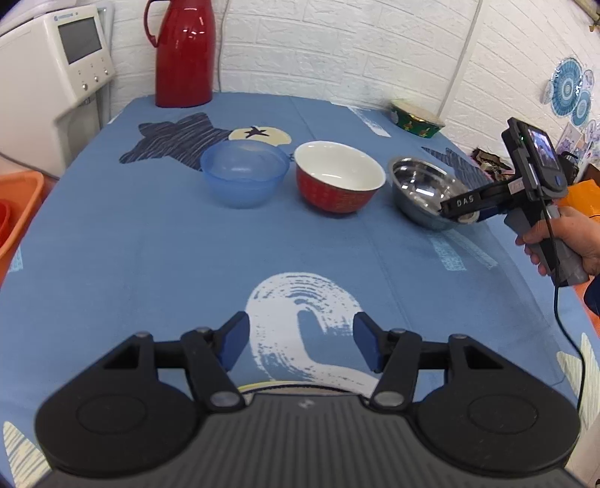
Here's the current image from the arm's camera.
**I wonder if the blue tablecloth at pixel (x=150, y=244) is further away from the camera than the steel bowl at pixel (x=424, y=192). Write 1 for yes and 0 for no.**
0

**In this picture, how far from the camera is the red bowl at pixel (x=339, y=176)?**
36.1 centimetres, roughly.

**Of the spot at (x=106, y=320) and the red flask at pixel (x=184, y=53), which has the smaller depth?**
The spot at (x=106, y=320) is nearer the lens.

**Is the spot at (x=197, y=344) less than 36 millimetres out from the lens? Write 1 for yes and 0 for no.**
0

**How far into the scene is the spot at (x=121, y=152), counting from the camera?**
Approximately 34.3 centimetres.

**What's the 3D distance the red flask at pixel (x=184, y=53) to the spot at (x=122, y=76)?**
22.5 centimetres

